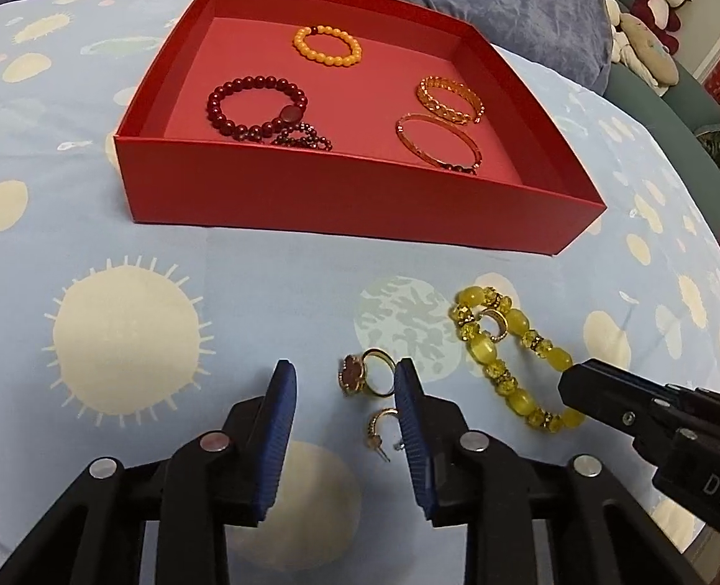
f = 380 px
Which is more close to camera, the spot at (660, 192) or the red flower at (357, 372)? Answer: The red flower at (357, 372)
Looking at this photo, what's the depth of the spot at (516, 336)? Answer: Around 18.2 cm
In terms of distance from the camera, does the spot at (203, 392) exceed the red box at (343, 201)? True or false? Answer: False
